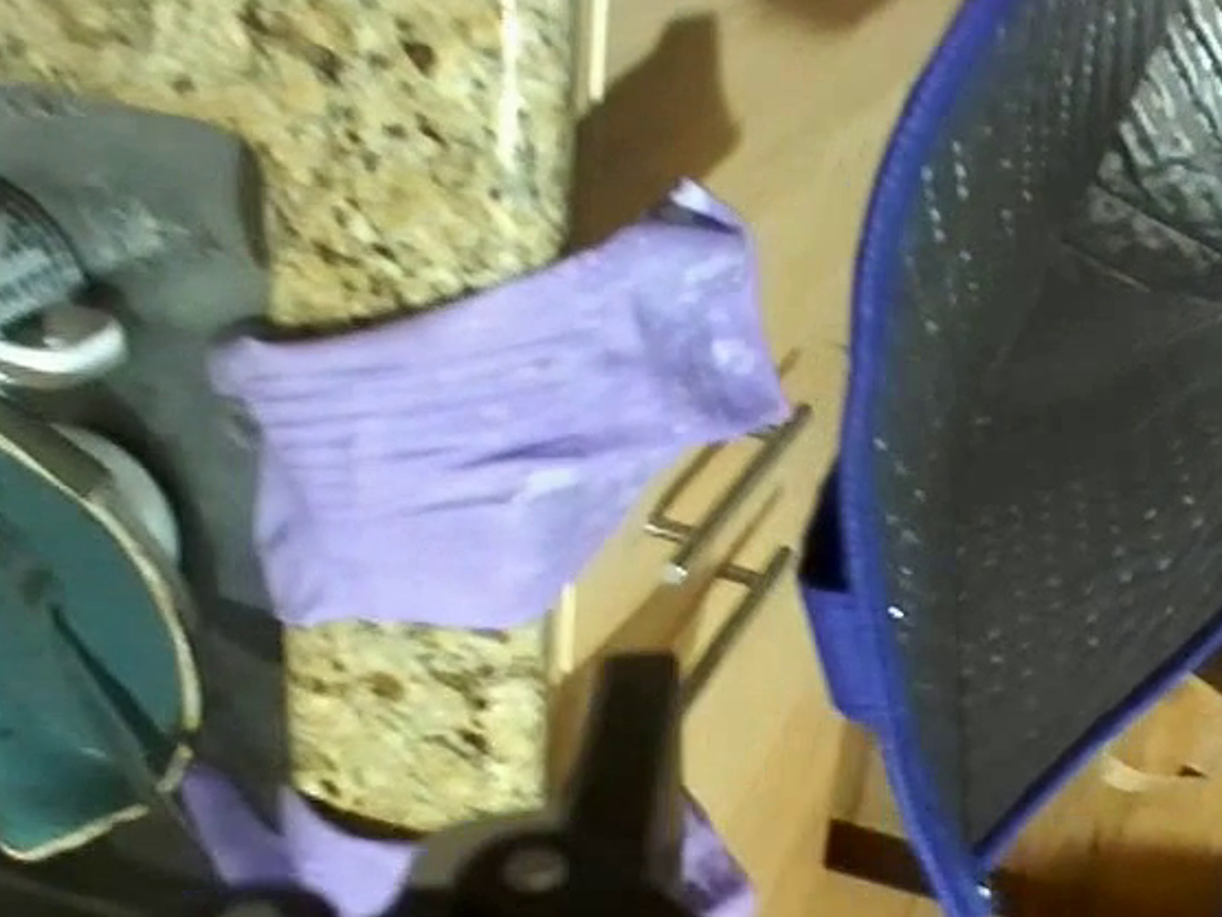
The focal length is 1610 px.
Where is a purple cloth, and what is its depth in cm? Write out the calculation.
Location: (478, 421)
Opposite edges: (255, 523), (766, 346)
Size in the image = √((766 - 255)² + (523 - 346)²) = 541 px
True size ≈ 18.5 cm
Distance from the camera = focal length · true size / size in the image = 1610 · 18.5 / 541 = 55.1 cm
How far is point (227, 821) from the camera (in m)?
0.660
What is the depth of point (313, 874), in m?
0.614
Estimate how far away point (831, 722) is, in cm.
148.1
